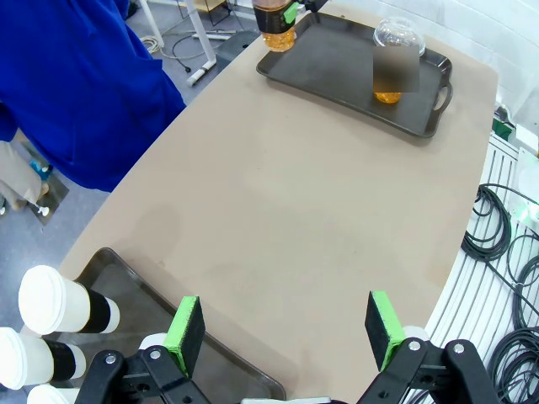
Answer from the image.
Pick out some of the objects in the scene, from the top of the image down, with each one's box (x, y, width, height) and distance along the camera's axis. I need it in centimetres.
1. dark gray tray: [257, 13, 195, 124]; 63.0 cm
2. coiled black cable: [461, 185, 50, 78]; 56.0 cm
3. dark gray tray: [49, 248, 237, 156]; 39.6 cm
4. coiled black cable: [508, 256, 31, 74]; 47.3 cm
5. white paper cup: [19, 265, 101, 70]; 29.2 cm

